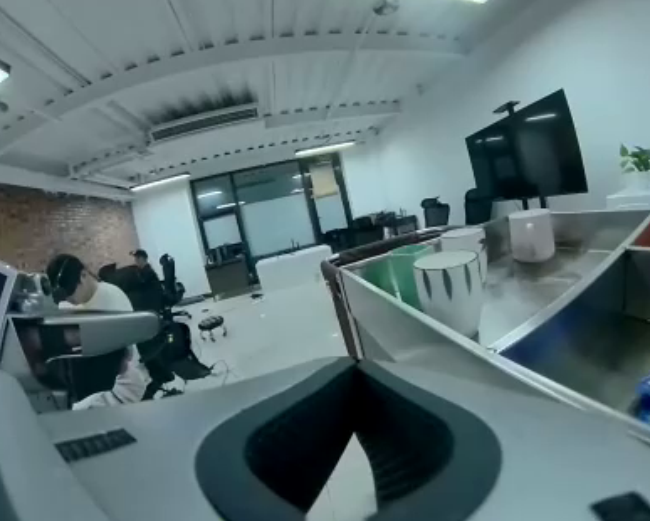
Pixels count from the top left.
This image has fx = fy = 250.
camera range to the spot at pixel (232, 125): 284.6 cm.
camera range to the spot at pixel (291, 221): 491.8 cm.
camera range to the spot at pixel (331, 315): 307.8 cm.
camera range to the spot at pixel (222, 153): 444.9 cm.
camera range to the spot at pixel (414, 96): 332.0 cm.
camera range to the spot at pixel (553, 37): 110.0 cm.
